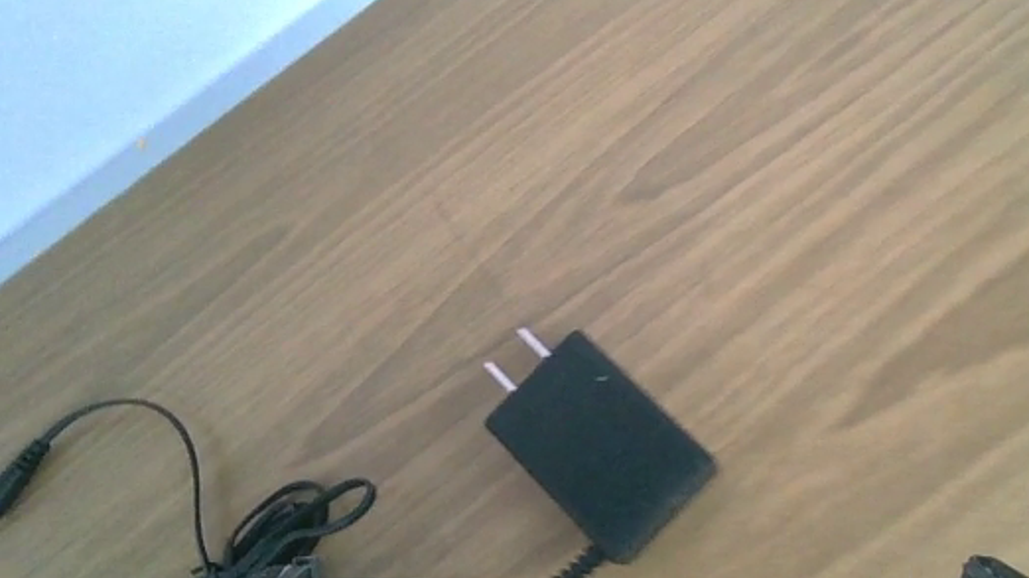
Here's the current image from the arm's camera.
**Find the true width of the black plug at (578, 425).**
Looks like 1.3 in.

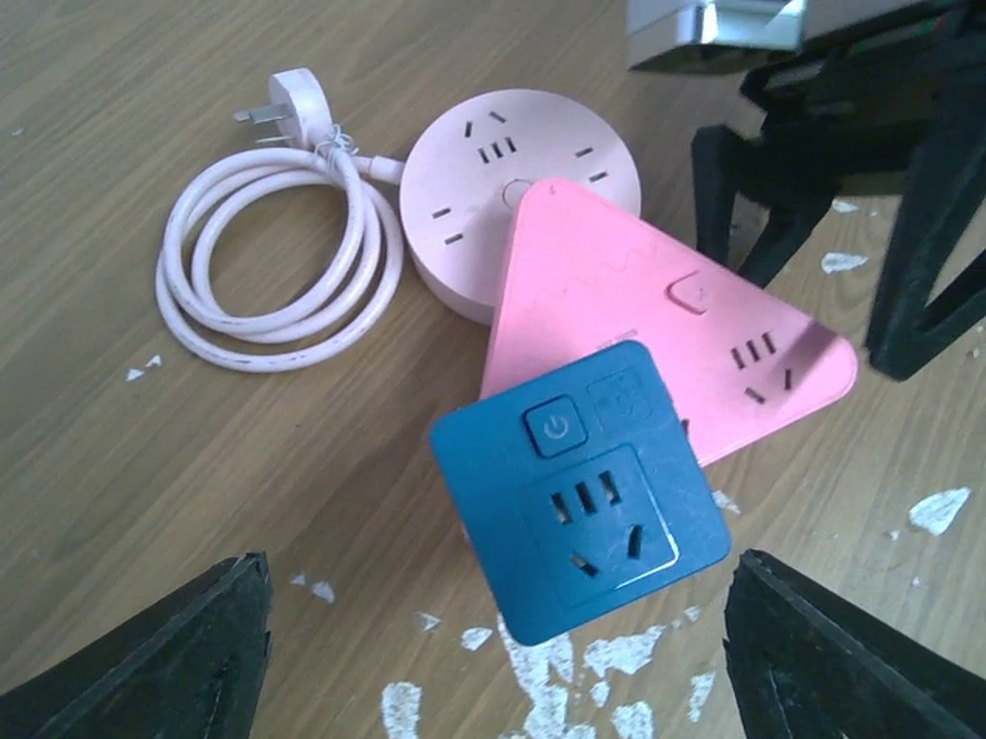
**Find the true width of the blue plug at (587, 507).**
Looks like 2.3 in.

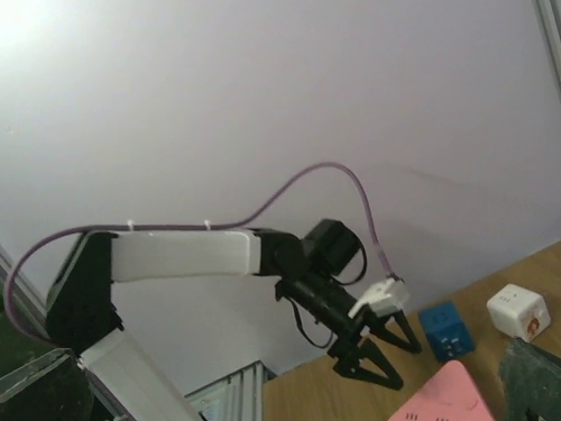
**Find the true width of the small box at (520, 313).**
Looks like 3.1 in.

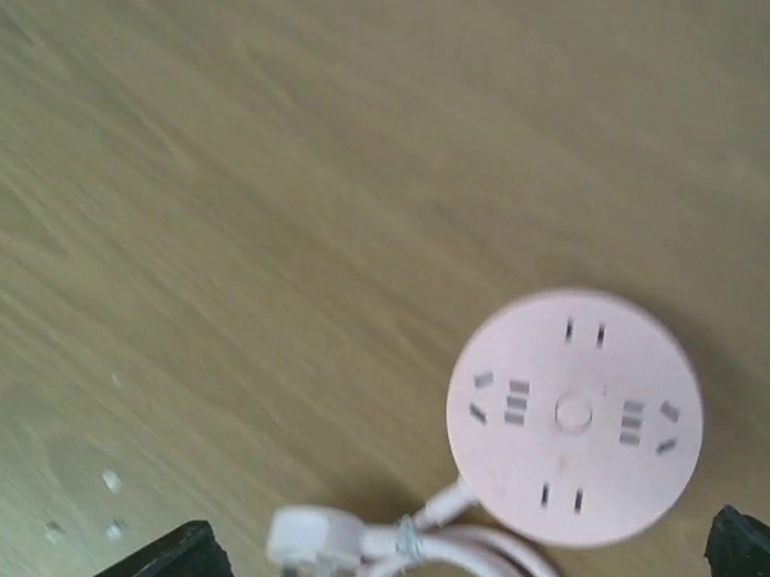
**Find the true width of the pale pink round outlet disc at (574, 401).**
Looks like 3.8 in.

